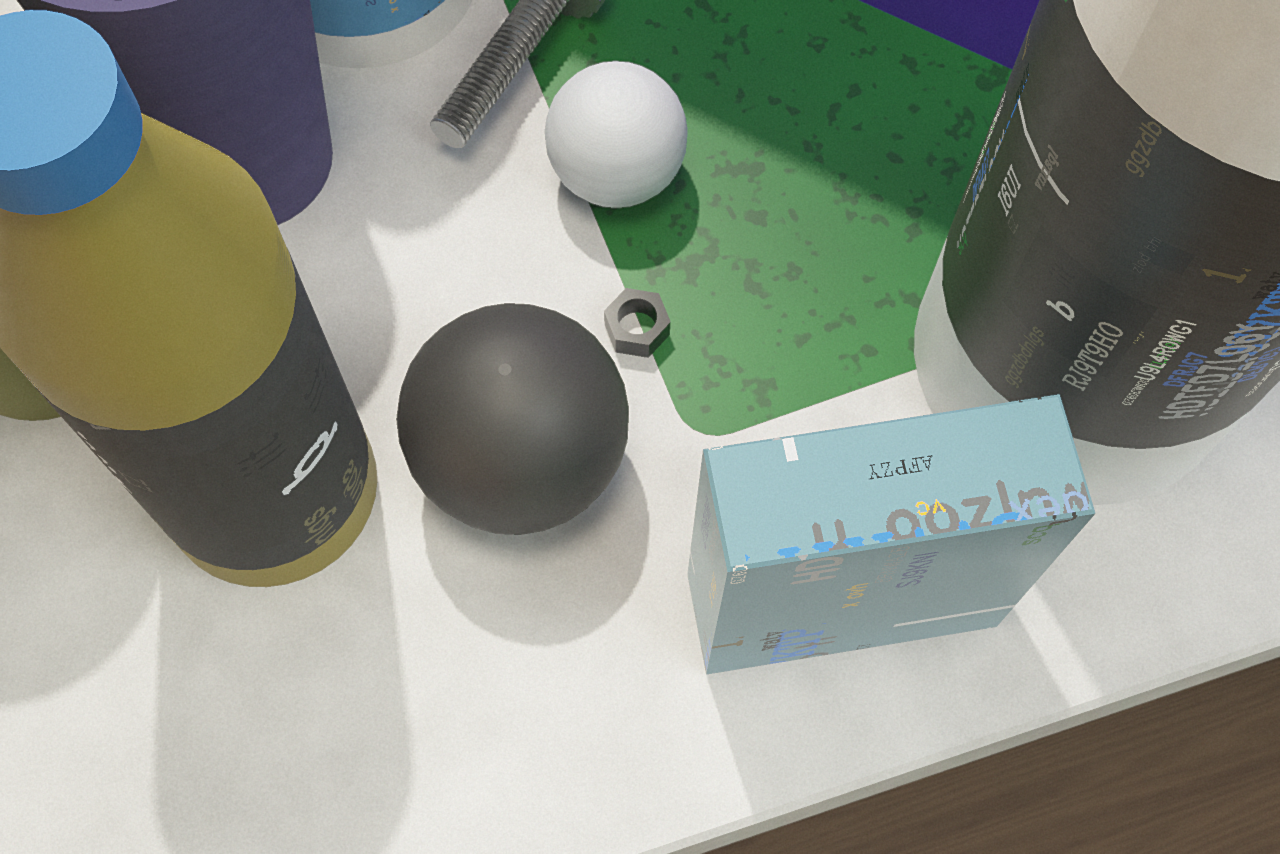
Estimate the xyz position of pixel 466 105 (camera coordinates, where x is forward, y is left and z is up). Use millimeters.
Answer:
(416, 49, 91)

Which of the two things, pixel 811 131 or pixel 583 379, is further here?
pixel 811 131

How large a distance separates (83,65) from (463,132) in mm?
190

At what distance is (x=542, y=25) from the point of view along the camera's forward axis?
1.412 ft

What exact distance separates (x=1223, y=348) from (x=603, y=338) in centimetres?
16.8

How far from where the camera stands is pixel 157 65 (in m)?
0.336

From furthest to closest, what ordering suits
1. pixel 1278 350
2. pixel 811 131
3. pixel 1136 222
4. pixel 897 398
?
pixel 811 131 > pixel 897 398 > pixel 1278 350 > pixel 1136 222

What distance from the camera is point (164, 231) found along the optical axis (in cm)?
25.3

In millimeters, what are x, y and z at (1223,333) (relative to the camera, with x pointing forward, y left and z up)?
(297, -118, 19)

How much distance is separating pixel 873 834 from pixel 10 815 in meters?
0.715

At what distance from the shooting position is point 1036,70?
28.6cm

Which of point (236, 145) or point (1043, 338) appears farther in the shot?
point (236, 145)

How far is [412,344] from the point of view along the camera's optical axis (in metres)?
0.408

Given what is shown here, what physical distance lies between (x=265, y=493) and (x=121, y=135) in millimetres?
112

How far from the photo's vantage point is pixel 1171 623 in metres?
0.379

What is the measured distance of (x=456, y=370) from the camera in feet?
1.129

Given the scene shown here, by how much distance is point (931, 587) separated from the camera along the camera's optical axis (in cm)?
33.0
